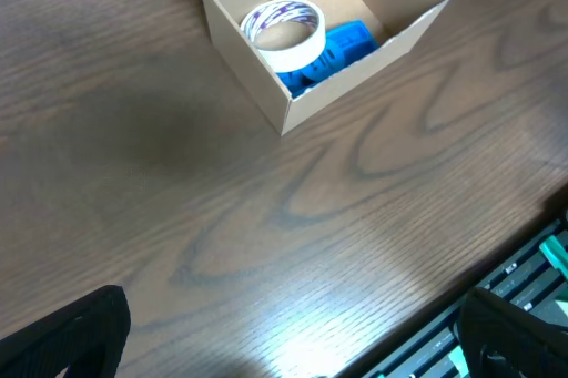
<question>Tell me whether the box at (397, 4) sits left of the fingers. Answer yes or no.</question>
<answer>no</answer>
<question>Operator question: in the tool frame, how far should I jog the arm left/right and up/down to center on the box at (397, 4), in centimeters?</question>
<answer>You'd move 11.6 centimeters right and 7.1 centimeters up.</answer>
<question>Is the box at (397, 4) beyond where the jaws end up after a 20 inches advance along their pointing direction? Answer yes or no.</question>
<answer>no</answer>
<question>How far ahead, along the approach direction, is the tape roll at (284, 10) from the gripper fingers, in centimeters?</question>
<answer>That'd be 37.4 centimeters.</answer>
